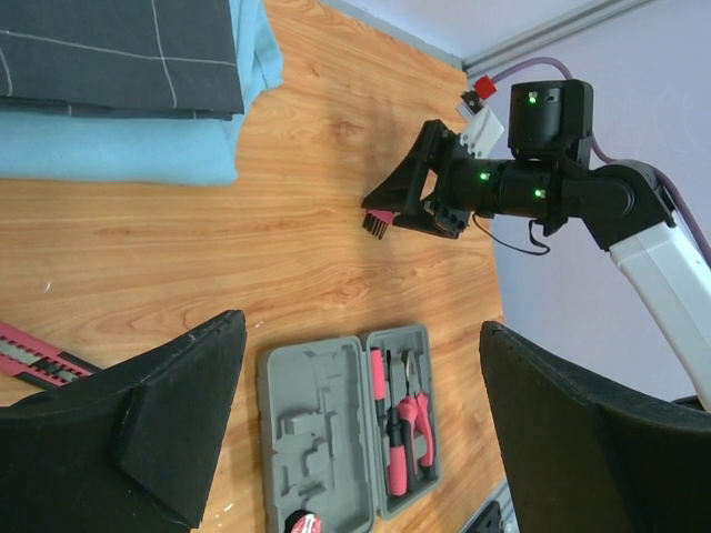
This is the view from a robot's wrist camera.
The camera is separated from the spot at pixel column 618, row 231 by 368 millimetres.
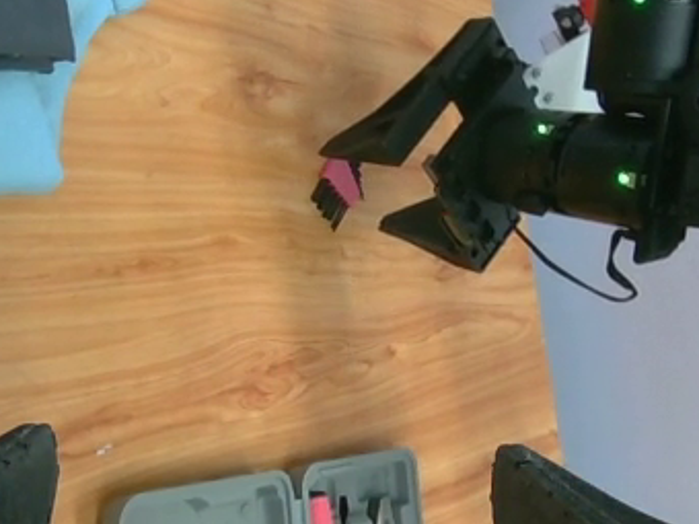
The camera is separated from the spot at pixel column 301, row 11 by 573 millimetres.
